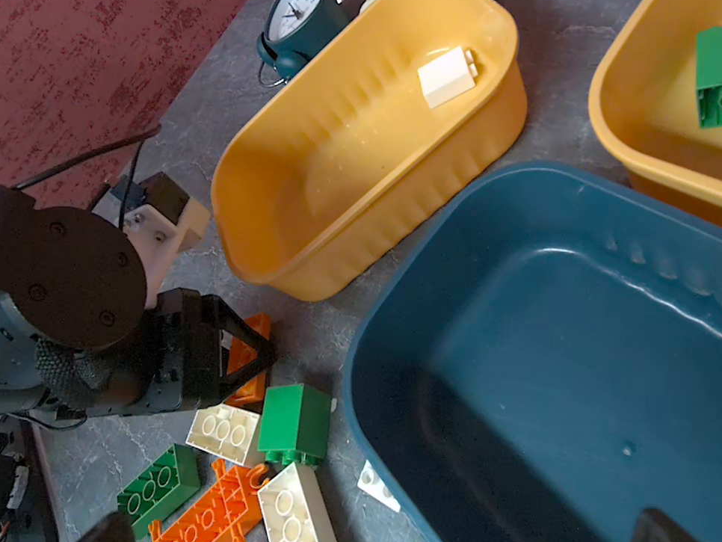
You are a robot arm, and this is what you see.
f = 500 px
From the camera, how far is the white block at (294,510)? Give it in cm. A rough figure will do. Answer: Looks like 30 cm.
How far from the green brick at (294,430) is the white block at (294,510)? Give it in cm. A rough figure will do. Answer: I get 4 cm.
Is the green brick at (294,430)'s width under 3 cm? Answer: no
